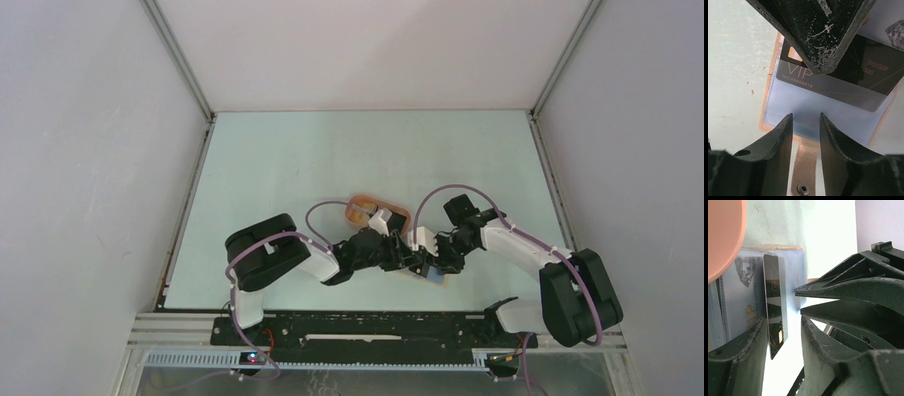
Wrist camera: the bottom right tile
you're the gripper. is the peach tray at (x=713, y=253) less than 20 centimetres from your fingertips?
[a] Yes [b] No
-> a
